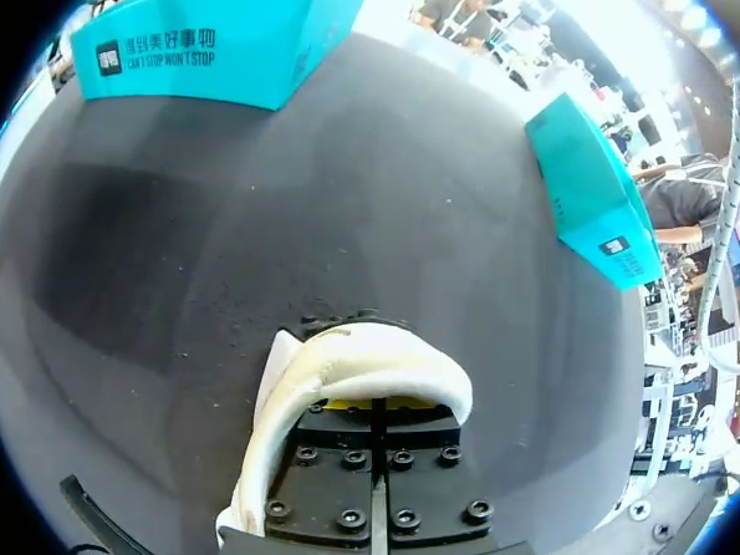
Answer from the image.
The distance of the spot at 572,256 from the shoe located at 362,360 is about 0.415 metres.
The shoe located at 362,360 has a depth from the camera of 0.091 metres.
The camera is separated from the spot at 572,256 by 0.332 metres.
